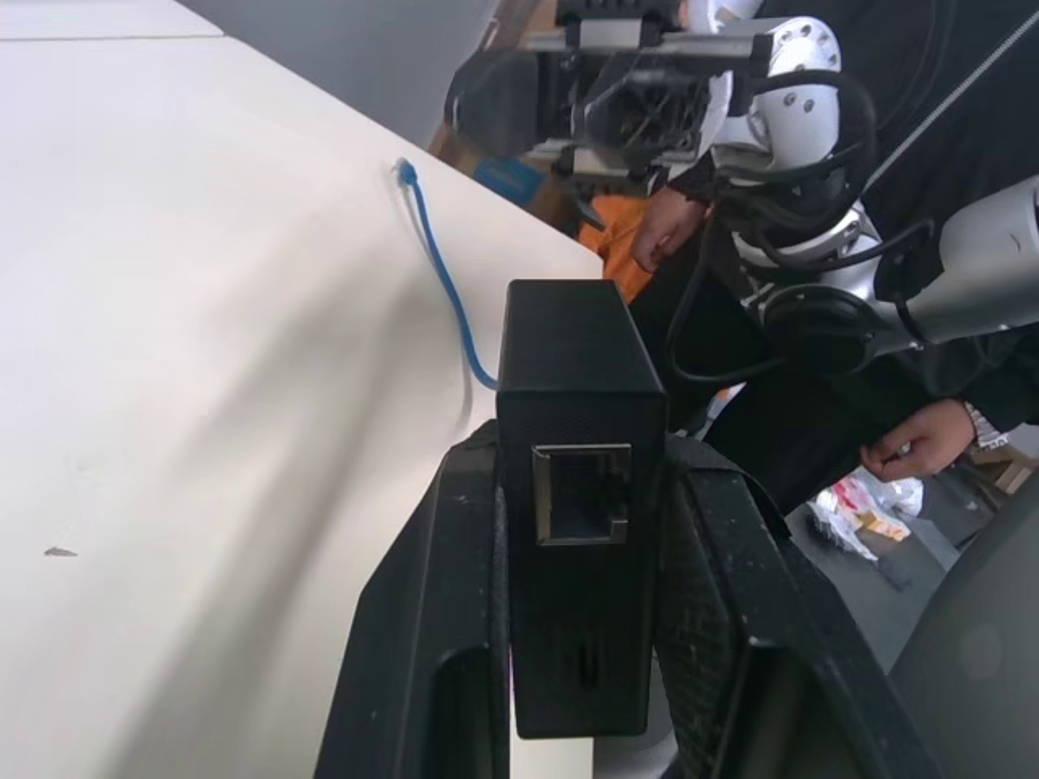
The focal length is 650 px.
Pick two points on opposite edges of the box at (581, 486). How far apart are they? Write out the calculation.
True size ≈ 7.3 cm
Endpoints: (581, 281), (581, 735)
Size in pixels = 735 - 281 = 454 px
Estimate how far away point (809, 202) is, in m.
0.311
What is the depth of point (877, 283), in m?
0.346
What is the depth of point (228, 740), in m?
0.151
